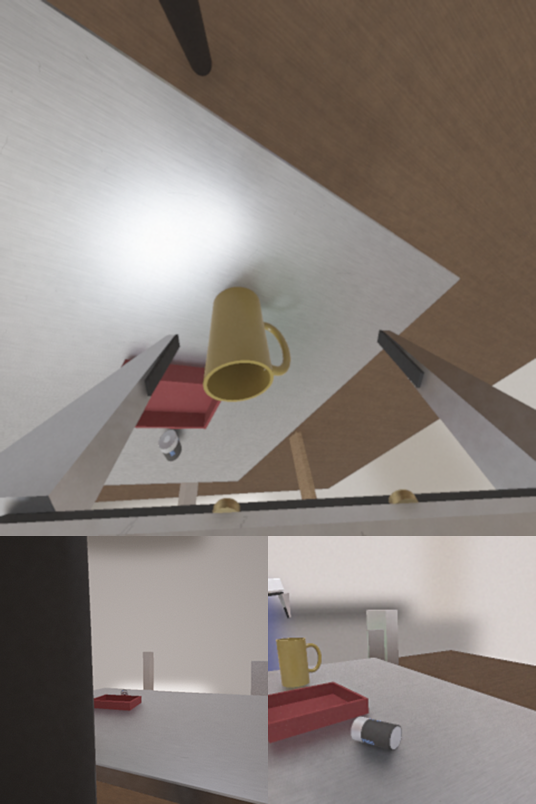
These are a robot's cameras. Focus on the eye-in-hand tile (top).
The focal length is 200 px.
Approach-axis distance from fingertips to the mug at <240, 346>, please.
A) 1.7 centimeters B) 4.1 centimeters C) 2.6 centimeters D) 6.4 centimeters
D
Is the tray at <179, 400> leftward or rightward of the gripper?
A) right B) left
B
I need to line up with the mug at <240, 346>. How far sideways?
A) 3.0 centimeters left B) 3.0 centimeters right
A
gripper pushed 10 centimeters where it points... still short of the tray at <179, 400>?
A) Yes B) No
A
